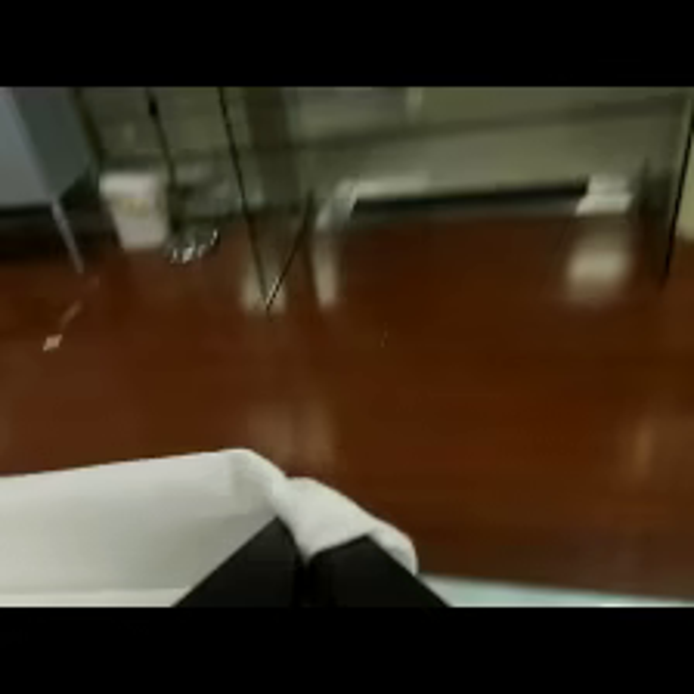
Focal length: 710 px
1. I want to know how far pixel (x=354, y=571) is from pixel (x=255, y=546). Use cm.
2.5 centimetres or so.
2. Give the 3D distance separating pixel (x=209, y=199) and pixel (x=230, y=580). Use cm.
Best guess: 287.1 centimetres.
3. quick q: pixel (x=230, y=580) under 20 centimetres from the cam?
Yes.
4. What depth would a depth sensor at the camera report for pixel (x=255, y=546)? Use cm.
16.1 centimetres, roughly.
